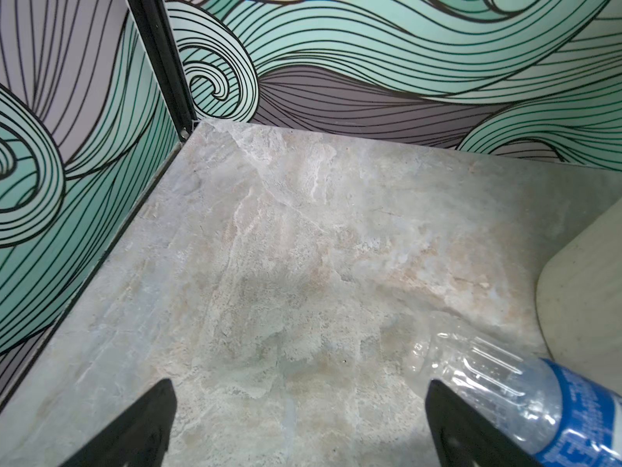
Operator: Depth-wise, the blue-labelled bottle near x=578, y=416 or point x=433, y=213: which comes first?
Robot: the blue-labelled bottle near x=578, y=416
Operator: Determine the distance from the blue-labelled bottle near x=578, y=416 to point x=290, y=90.
Robot: 43.1 centimeters
Operator: what depth is point x=290, y=90 at
Robot: 40.1 centimeters
